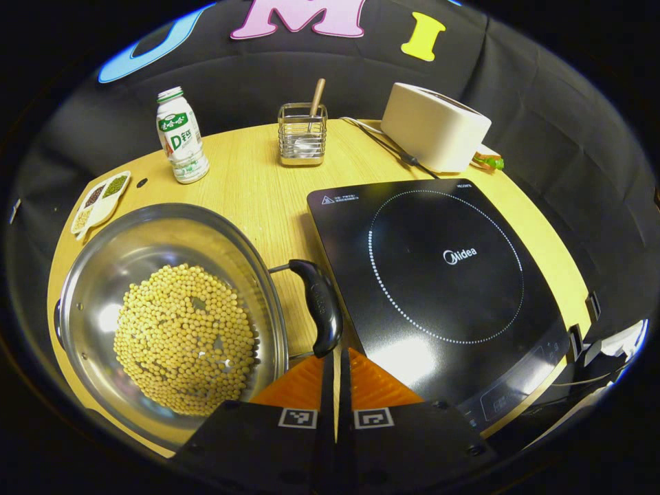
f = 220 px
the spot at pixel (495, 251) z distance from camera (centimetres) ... 21
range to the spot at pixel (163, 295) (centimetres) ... 18
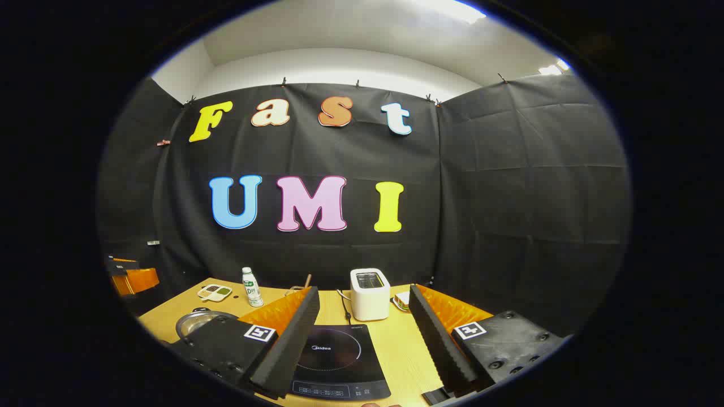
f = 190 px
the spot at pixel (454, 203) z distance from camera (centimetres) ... 104
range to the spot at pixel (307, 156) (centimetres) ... 95
